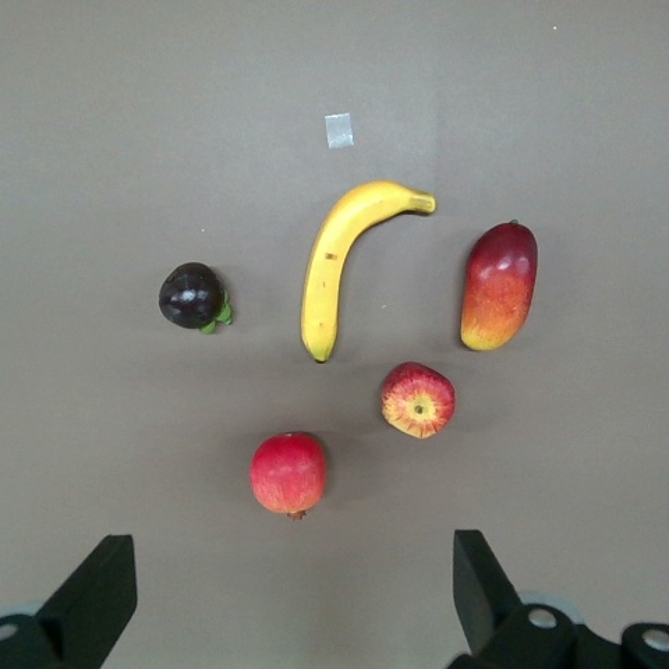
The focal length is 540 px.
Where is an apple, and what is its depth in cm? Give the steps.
Pixel: (416, 393)
Endpoints: (384, 383), (451, 417)
Size in pixels = √((451 - 384)² + (417 - 383)²) = 75 px
Physical size ≈ 6.9 cm
Distance = focal length · physical size / size in pixels = 540 · 6.9 / 75 = 49.7 cm
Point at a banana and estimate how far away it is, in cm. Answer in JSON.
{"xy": [372, 202], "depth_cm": 49.4}
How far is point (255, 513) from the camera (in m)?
0.595
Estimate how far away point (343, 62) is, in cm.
49.9
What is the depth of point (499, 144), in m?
0.509
